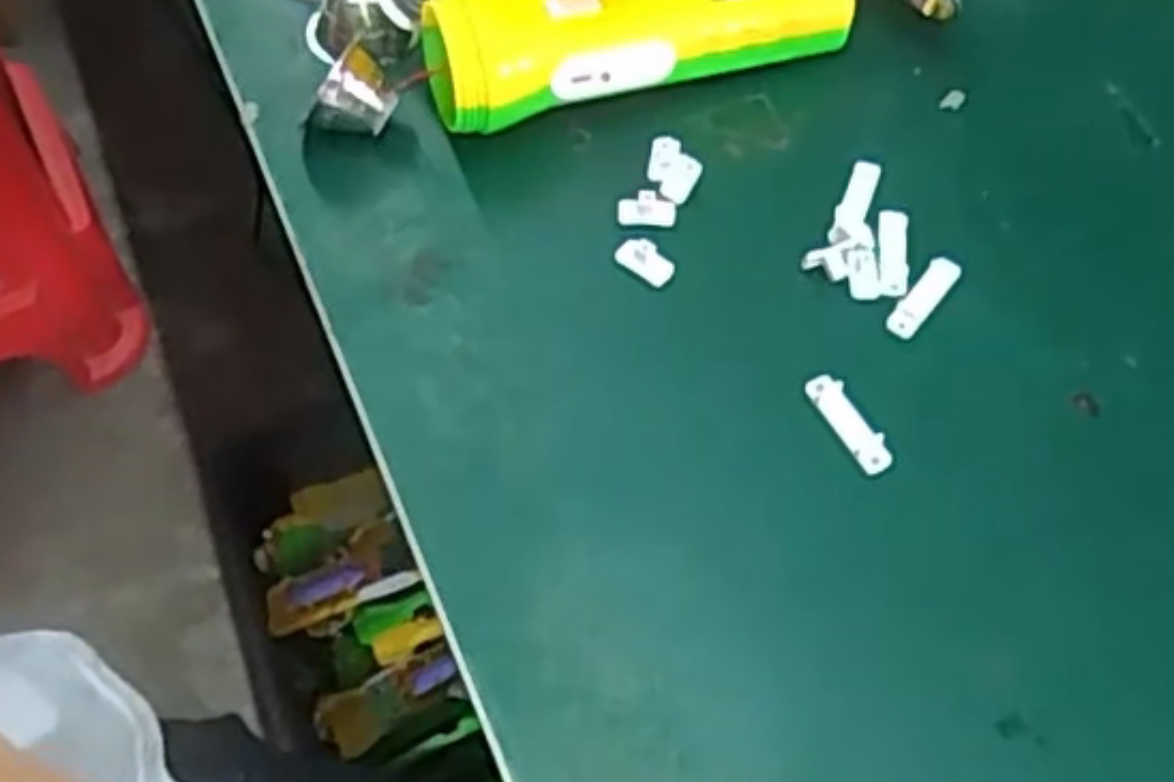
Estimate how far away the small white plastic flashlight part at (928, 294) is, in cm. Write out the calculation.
Edge pixels: (954, 261), (893, 336)
True size: about 3.3 cm
Size in pixels = sqrt((954 - 893)^2 + (336 - 261)^2) = 97 px
Focal length: about 1260 px
Depth = focal length * true size / size in pixels = 1260 * 3.3 / 97 = 42.9 cm
